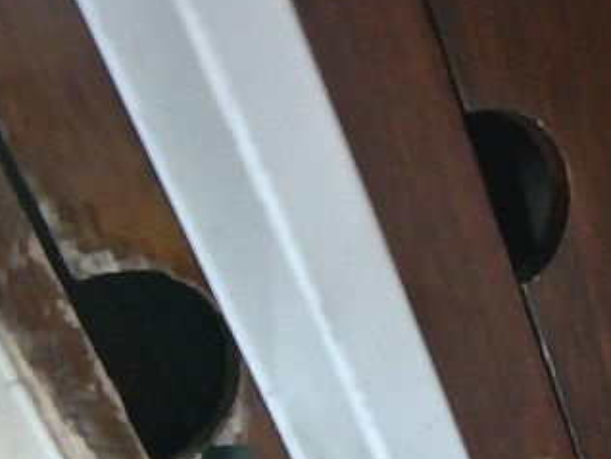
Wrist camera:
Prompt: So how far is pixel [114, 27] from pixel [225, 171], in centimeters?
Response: 2.8 centimeters

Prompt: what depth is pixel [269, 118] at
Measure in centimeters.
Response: 12.8 centimeters

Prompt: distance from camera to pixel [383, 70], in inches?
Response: 6.8 inches

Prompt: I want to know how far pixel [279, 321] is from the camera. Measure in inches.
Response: 6.3 inches

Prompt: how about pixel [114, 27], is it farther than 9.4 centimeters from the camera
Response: yes

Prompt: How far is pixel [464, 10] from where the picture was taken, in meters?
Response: 0.175 meters

